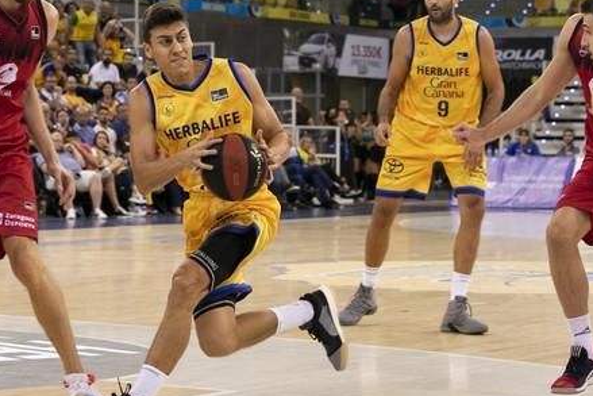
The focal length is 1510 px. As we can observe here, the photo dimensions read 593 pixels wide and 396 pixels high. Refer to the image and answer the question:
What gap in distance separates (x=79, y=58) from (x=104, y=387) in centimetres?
1694

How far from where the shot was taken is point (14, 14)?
610 centimetres

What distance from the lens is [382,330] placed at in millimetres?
8647

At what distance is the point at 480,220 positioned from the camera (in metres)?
8.91

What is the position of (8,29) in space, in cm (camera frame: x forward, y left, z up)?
(608, 116, 68)

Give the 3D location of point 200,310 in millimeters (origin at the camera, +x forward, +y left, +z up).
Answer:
(5884, 374, -437)

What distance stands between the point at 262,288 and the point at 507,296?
174cm

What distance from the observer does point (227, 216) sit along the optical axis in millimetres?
6003

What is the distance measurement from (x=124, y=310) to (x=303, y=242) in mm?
6180

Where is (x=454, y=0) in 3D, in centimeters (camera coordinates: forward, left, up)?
(906, -95, 119)

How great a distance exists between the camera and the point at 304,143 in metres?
23.4

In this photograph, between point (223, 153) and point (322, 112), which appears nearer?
point (223, 153)

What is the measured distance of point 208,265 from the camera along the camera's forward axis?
18.6 ft

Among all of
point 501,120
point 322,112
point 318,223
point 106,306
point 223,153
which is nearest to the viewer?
point 223,153

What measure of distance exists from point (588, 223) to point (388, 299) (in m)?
3.86

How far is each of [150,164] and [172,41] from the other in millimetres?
501

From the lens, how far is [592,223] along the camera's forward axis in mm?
6537

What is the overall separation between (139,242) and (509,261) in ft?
13.0

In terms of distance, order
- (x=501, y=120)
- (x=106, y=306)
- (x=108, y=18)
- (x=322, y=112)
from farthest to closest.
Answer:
(x=322, y=112)
(x=108, y=18)
(x=106, y=306)
(x=501, y=120)

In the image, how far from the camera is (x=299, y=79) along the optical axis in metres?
29.6

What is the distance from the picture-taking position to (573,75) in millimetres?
6742

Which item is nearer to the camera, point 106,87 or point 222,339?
point 222,339

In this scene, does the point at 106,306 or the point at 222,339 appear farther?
the point at 106,306
